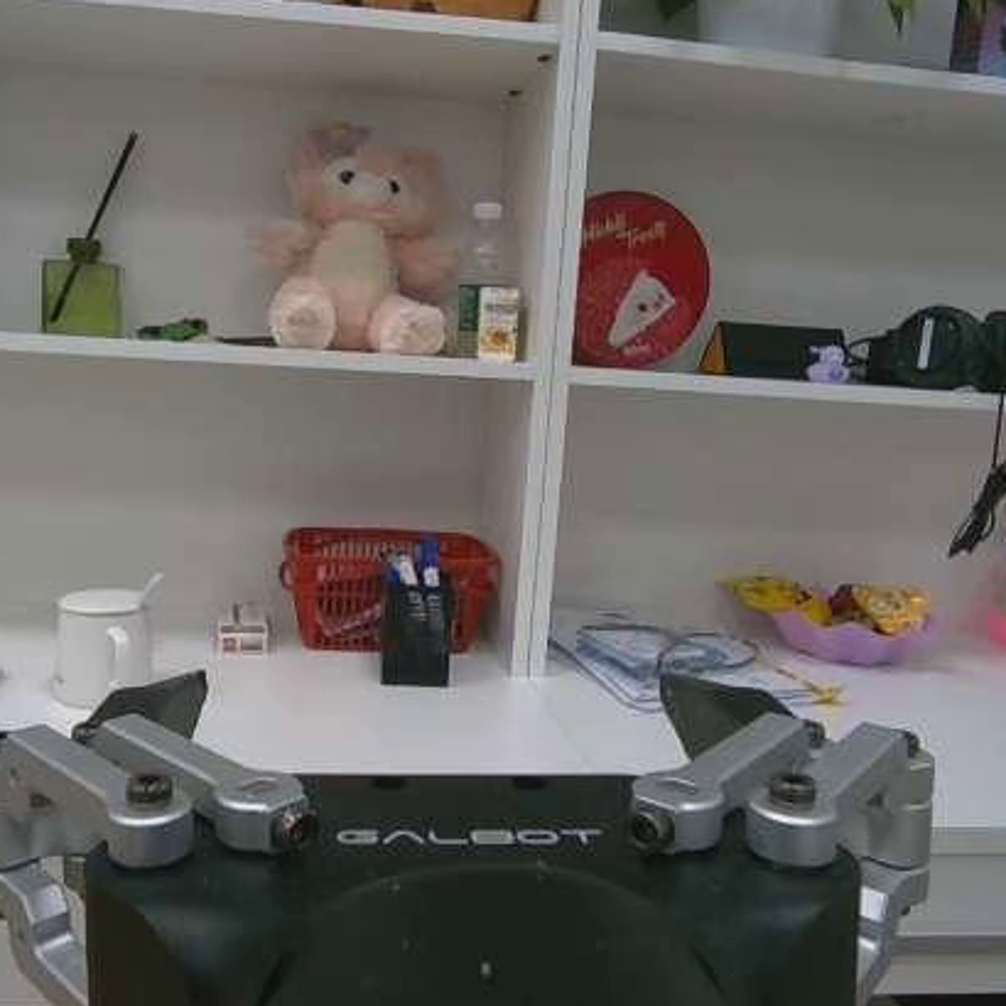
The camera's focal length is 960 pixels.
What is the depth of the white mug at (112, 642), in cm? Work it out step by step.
Actual span ≈ 8.6 cm
Opposite edges: (57, 638), (150, 645)
Span in the image = √((150 − 57)² + (645 − 638)²) = 93 px
Depth = focal length × actual span ÷ span in the image = 960 × 8.6 ÷ 93 = 88.8 cm
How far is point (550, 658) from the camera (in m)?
1.124
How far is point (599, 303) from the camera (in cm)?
118.0
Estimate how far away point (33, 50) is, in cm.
108.2
